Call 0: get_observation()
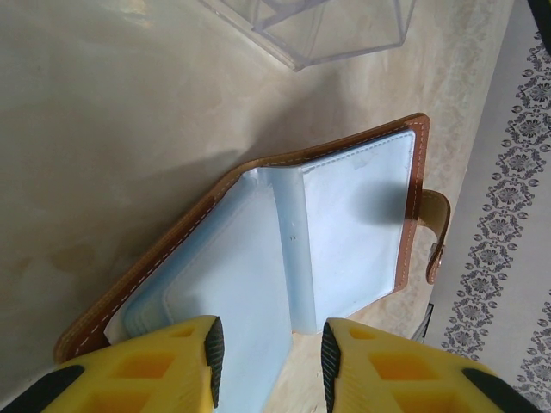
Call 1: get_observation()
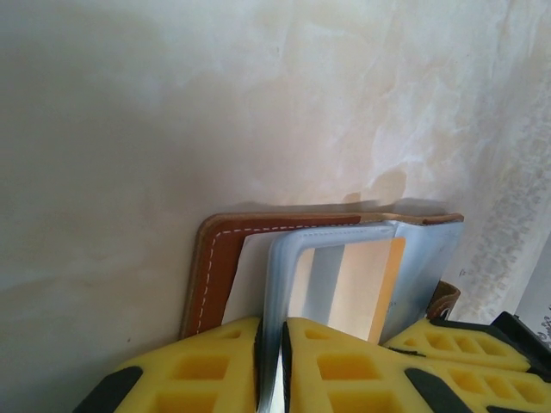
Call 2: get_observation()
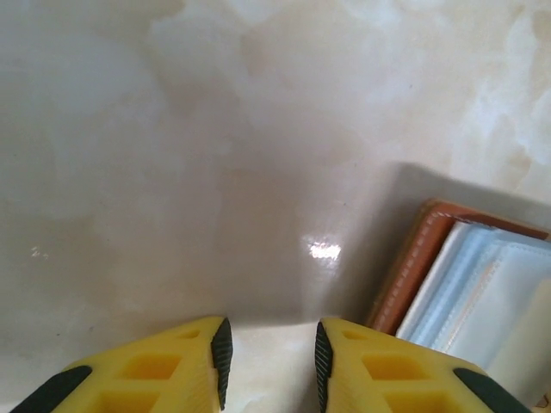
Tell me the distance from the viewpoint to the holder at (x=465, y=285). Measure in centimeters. 9.7
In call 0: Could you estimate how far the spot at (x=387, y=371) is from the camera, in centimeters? 7.1
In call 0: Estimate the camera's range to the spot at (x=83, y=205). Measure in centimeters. 8.1
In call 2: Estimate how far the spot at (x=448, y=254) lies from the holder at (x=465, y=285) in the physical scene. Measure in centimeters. 1.4
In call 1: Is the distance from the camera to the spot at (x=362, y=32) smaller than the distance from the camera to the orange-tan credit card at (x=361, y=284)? yes
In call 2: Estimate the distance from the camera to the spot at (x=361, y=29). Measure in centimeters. 7.3
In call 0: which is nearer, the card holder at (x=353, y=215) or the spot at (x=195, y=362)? spot at (x=195, y=362)
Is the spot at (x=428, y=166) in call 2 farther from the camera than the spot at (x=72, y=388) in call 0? yes
